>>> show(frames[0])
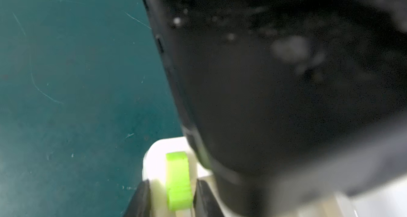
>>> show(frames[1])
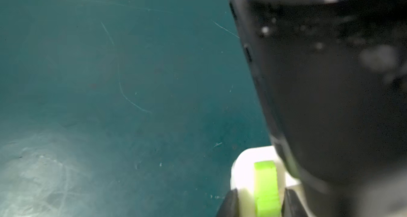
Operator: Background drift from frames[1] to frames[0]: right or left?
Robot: Left
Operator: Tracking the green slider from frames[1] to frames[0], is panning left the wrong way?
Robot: No
